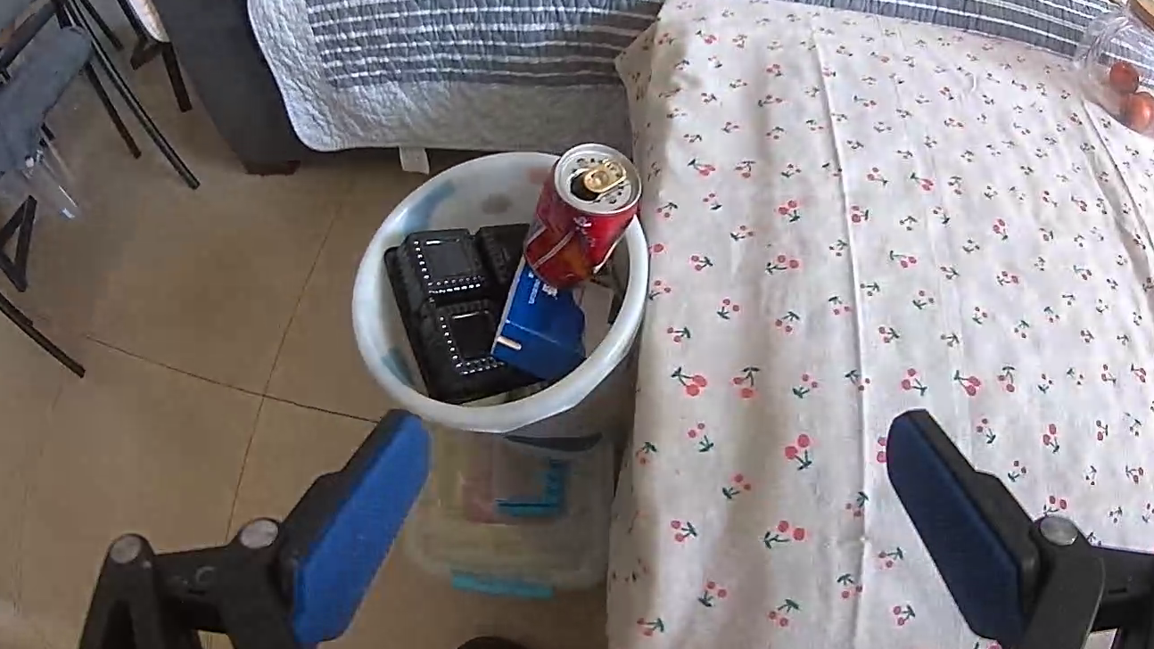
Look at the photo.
gripper opening for the blue carton at (543, 322) ... 5.1 cm
the red soda can at (588, 205)_width ... 5.1 cm
line length the blue carton at (543, 322) to the red soda can at (588, 205) ... 7.9 cm
